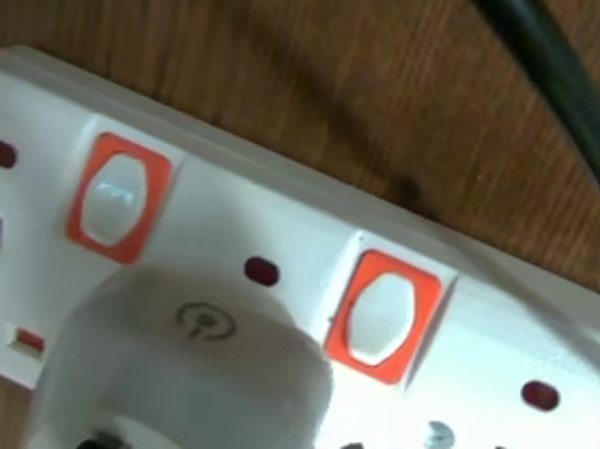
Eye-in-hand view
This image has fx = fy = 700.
Please work out how wide the red-orange square switch at x=123, y=183 is. Report lengths in inches.
Answer: 0.6 inches
